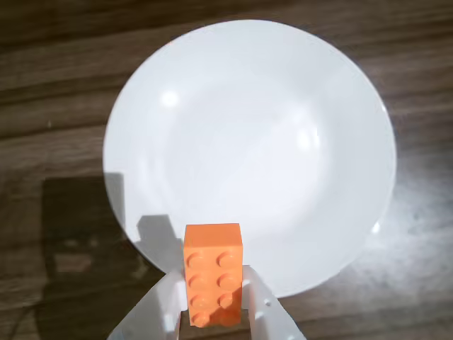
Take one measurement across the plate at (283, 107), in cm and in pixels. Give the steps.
Physical size ≈ 18.2 cm
Edges: (108, 122), (393, 185)
Size in the image = √((393 - 108)² + (185 - 122)²) = 292 px
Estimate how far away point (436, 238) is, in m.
0.16
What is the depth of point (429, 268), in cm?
15.3
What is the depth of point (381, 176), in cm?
14.9
